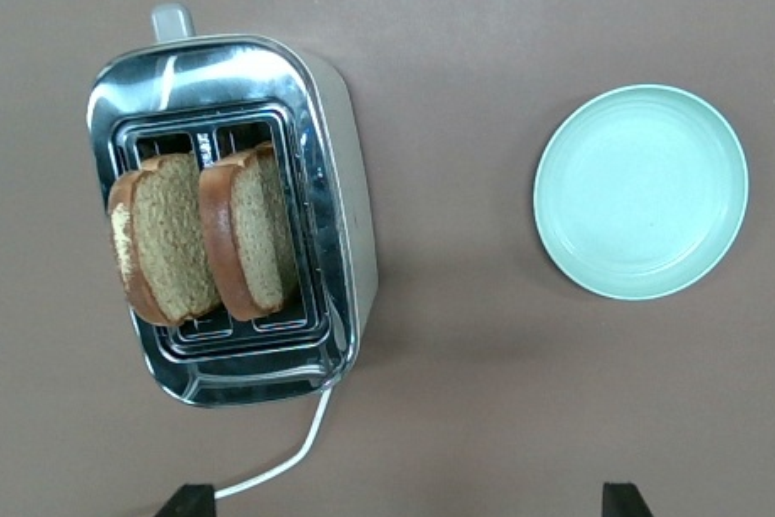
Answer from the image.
- Does the gripper have to shift right to be in line with the toaster, which stays put?
- no
- Seen in this image, does the toast slice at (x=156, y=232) lie left or right of the gripper?
- left
- In the frame, which way do you look from the toaster to find the toast slice: down or up?
- down
- Will the fingertips stop short of the toaster if the gripper is pushed forward 6.2 inches?
- yes
